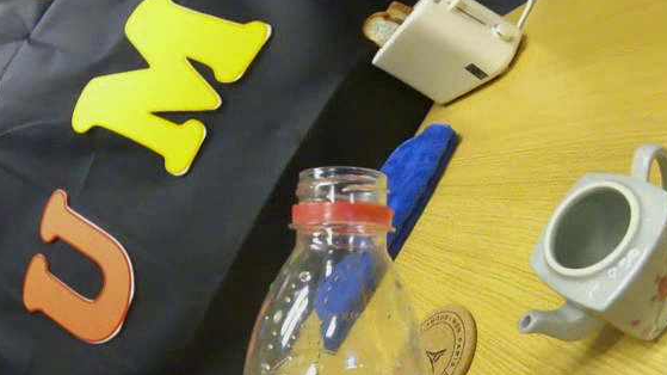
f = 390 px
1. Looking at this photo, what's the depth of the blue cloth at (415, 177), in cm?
Approximately 49.5 cm
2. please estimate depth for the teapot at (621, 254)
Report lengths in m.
Approximately 0.096 m
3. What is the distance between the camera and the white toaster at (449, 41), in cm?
Approximately 44.3 cm
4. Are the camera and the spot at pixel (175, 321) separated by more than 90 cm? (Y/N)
N
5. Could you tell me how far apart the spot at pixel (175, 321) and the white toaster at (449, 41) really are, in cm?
Approximately 65.8 cm
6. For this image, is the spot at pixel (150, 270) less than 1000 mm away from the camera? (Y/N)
Y
